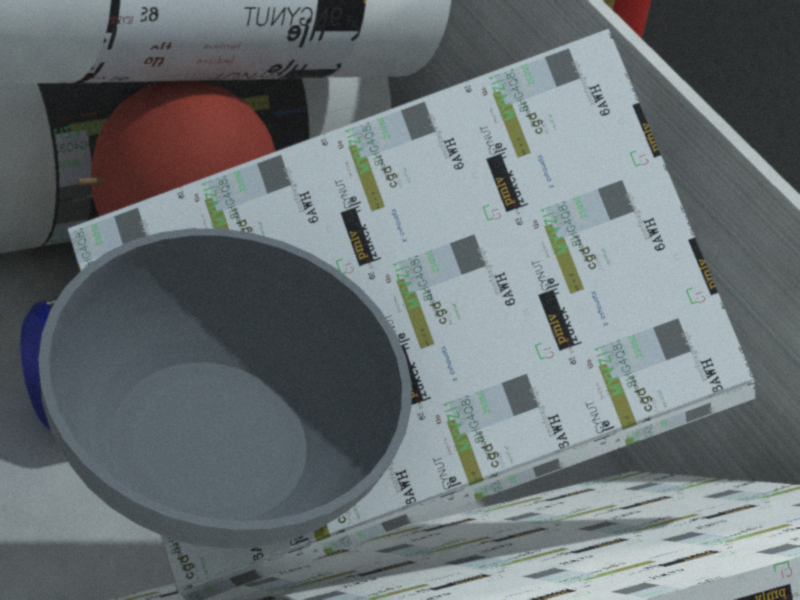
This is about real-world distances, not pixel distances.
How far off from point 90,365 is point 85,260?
60 mm

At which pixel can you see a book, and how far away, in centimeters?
(484, 284), 75.0 centimeters

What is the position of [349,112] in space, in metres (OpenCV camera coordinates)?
(-0.022, -0.081, 1.003)

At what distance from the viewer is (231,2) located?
87.3 cm

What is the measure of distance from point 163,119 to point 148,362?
0.561 feet

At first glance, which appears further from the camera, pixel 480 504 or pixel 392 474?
pixel 480 504

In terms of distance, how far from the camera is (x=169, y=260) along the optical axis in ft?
2.414

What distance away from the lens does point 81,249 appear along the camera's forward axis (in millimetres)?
775

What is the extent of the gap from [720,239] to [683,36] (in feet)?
1.330

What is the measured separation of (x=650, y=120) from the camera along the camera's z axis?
2.870 ft

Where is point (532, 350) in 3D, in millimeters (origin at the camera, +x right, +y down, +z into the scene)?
(42, 16, 740)

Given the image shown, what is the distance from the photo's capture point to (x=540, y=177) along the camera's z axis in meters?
0.759

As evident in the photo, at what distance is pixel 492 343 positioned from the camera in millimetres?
742

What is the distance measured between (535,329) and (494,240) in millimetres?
34

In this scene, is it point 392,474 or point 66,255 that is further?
point 66,255

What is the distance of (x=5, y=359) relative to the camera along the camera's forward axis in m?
0.937

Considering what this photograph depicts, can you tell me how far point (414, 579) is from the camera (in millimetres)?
725

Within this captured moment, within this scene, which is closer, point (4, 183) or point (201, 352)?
point (201, 352)
